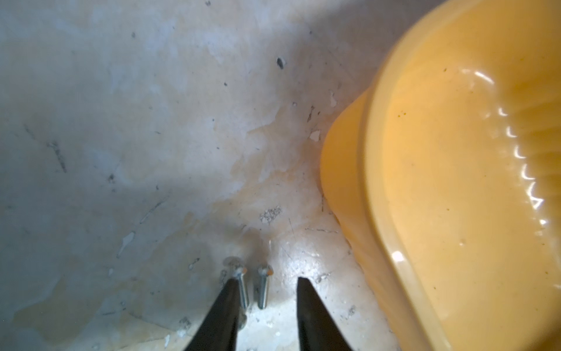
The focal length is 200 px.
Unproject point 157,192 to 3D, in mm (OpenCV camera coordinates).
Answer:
(-65, 9, 109)

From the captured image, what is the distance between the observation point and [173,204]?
0.361 feet

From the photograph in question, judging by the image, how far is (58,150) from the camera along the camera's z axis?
103mm

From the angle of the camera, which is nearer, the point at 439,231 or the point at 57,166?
the point at 57,166

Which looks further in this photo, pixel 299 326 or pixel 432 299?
pixel 432 299

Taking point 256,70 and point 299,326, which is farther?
point 256,70

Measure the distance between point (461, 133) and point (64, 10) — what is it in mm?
245

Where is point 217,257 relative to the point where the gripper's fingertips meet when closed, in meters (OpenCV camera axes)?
(-0.034, -0.006, 0.018)

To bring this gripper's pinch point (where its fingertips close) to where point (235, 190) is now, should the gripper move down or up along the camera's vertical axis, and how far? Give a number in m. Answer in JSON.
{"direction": "up", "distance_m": 0.042}

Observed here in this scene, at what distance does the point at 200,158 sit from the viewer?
112 mm

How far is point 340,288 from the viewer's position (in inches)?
4.82

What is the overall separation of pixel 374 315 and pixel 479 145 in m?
0.128

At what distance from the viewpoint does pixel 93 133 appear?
0.105 meters

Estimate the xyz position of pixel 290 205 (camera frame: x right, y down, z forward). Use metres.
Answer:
(0.009, 0.017, 0.119)

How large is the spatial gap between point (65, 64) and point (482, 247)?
0.273 meters

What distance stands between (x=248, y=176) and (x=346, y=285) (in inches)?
3.48

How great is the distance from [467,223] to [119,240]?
0.215 meters

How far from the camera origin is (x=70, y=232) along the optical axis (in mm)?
103

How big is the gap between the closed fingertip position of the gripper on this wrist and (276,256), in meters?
0.023

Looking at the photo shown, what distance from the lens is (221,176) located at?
11.4 cm

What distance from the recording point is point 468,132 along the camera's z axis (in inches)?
5.20

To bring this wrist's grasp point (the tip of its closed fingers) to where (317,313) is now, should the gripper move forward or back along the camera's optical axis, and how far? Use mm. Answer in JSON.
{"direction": "back", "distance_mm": 25}

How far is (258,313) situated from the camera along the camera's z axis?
0.116 m

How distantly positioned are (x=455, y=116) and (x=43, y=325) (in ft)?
0.873

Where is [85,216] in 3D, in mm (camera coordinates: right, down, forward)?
(-101, 21, 104)
